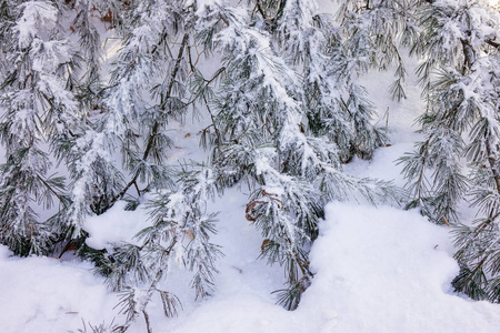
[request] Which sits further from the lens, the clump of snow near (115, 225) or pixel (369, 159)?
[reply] pixel (369, 159)
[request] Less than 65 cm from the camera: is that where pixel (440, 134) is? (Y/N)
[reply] N
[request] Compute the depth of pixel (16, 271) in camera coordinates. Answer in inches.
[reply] 52.9 in
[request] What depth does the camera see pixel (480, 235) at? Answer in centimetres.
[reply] 121.0 cm
